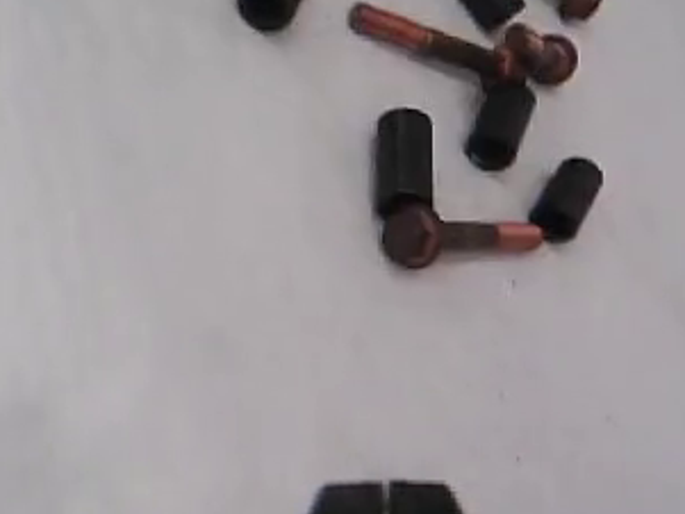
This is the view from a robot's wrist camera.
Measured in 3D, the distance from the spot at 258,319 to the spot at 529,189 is 14.6cm.
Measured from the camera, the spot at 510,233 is 38.4cm away.
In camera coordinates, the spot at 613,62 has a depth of 49.8cm.
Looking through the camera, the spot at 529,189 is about 41.8cm away.
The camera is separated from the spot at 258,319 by 31.3cm.
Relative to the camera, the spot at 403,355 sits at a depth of 34.0cm.
